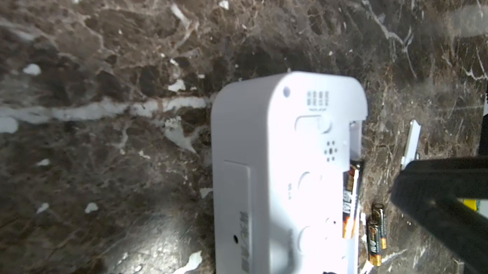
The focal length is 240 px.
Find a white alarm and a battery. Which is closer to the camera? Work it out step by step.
White alarm: pixel (286, 121), depth: about 9.3 cm
Battery: pixel (374, 240), depth: about 23.2 cm
Depths: 9.3 < 23.2
Answer: white alarm
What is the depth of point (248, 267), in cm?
10.3
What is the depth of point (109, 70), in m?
0.100
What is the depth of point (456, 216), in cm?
10.0
